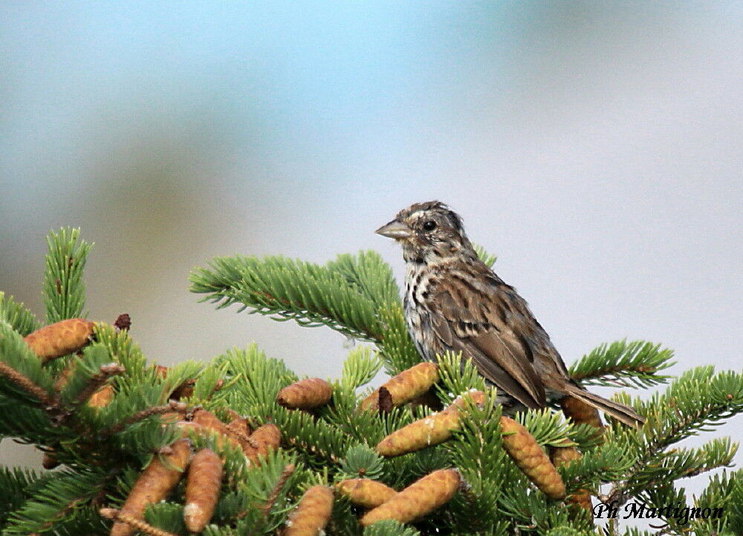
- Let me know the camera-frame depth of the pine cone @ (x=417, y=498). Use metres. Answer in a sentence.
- The pine cone @ (x=417, y=498) lies at roughly 0.521 m from the camera.
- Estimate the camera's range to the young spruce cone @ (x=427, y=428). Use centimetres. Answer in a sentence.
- The young spruce cone @ (x=427, y=428) has a depth from the camera of 54.2 cm.
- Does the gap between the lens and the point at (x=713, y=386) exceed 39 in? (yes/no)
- No
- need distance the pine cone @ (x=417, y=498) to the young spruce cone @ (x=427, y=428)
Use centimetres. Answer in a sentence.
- Taking depth into account, the pine cone @ (x=417, y=498) and the young spruce cone @ (x=427, y=428) are 3.4 cm apart.
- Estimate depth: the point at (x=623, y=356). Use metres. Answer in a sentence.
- In this image, the depth of the point at (x=623, y=356) is roughly 0.726 m.
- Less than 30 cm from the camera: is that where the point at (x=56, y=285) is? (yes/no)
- No
